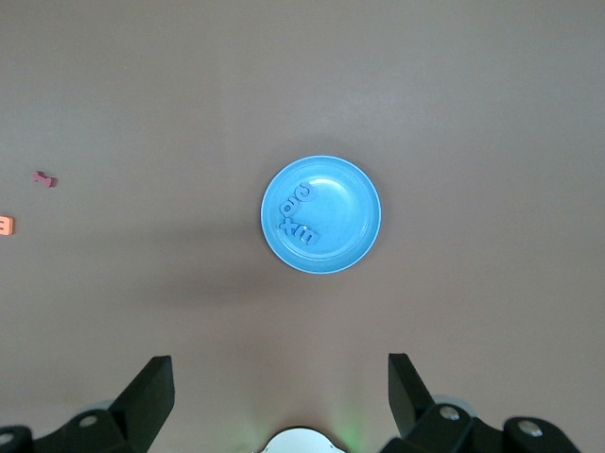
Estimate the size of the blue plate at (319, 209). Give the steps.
Physical size ≈ 19.7 cm
Opposite edges: (261, 214), (380, 214)
Size in pixels = 380 - 261 = 119 px
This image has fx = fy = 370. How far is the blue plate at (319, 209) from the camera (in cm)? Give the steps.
Depth = focal length * physical size / size in pixels = 370 * 19.7 / 119 = 61.3 cm
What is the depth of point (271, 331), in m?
0.666
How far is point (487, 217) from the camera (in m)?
0.626
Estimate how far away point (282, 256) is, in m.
0.616
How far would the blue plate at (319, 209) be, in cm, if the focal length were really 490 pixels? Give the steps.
Depth = focal length * physical size / size in pixels = 490 * 19.7 / 119 = 81.1 cm
